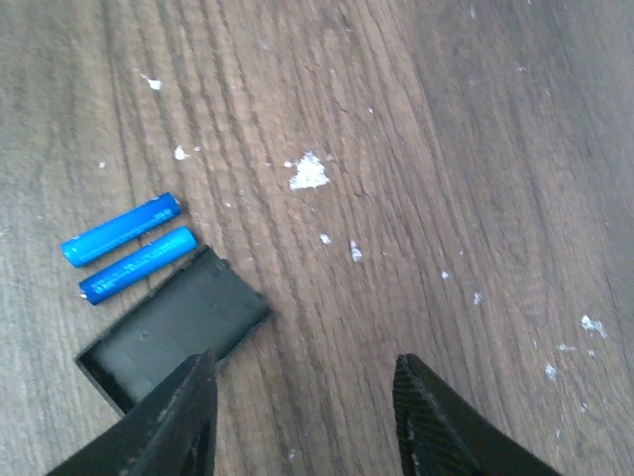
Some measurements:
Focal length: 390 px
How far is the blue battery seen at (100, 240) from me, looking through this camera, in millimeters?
Roughly 141 mm from the viewpoint.
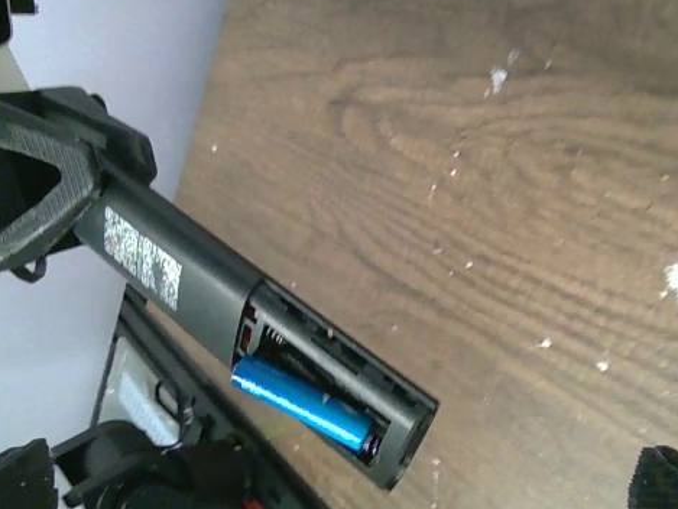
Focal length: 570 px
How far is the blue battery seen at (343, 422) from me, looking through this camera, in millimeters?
Roughly 153 mm from the viewpoint.
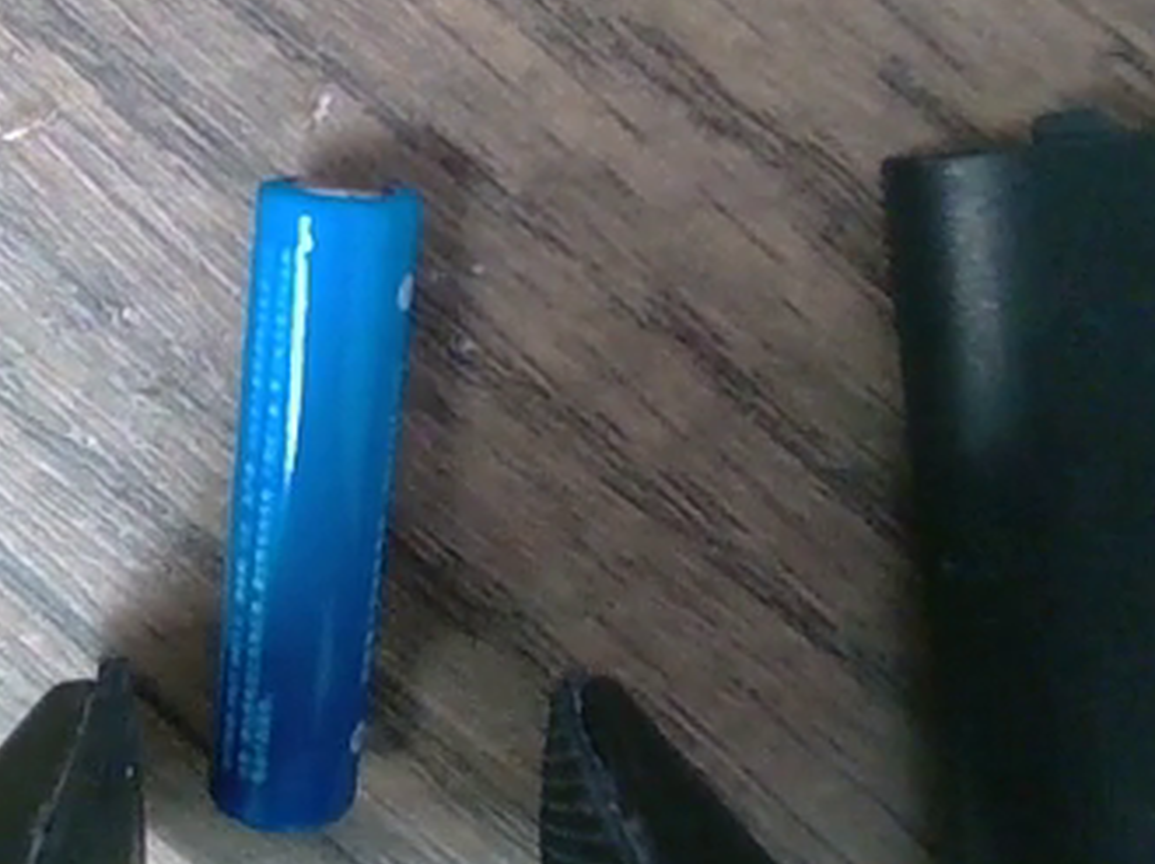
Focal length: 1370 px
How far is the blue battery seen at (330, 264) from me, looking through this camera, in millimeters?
Roughly 83 mm from the viewpoint.
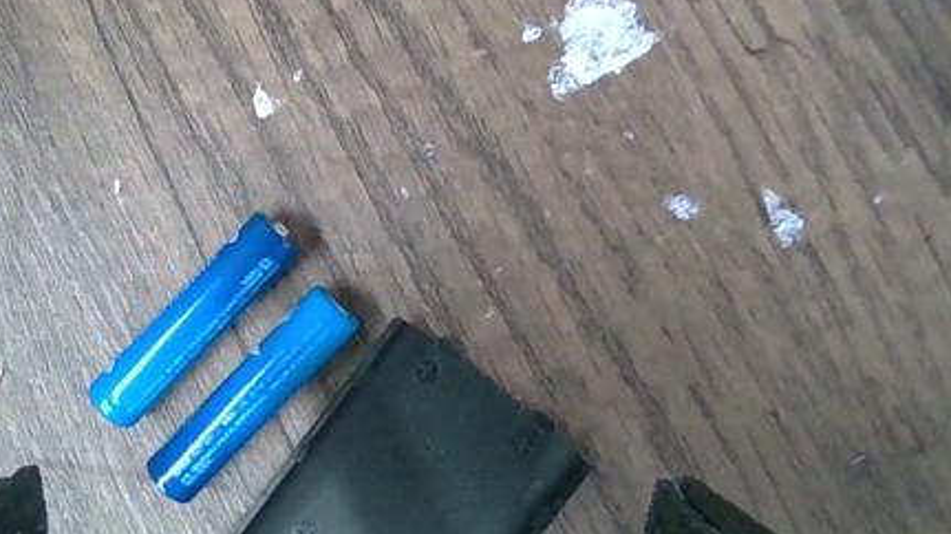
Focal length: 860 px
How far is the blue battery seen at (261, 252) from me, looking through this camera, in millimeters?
Roughly 143 mm from the viewpoint.
